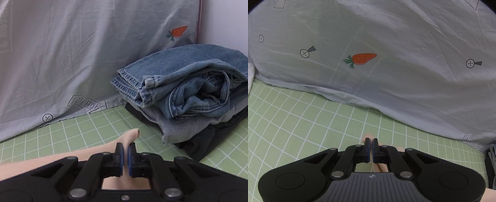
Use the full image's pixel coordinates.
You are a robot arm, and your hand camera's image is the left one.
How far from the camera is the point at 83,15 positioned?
0.349m

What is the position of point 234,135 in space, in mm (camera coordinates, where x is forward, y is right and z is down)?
(317, 265, 80)

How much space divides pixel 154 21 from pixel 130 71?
16.1cm

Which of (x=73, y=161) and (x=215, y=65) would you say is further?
(x=215, y=65)

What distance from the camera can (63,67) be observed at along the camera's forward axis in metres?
0.395

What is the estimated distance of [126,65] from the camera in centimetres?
44.2

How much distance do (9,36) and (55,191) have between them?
1.376 feet

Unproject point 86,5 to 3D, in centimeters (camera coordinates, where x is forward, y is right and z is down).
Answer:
(34.1, -9.1, -23.2)

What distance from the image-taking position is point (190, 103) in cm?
23.3

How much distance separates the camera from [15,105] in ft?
1.286

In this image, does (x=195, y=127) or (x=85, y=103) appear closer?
(x=195, y=127)

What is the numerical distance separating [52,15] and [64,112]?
0.264 m

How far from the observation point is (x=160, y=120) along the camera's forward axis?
0.266m

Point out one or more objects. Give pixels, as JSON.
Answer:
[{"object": "thin peach-coloured garment", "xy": [14, 170]}, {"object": "cloth", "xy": [134, 134]}]

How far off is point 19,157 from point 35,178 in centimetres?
35.1

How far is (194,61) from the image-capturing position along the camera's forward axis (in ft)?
1.057

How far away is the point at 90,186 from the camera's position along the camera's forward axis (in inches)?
2.41
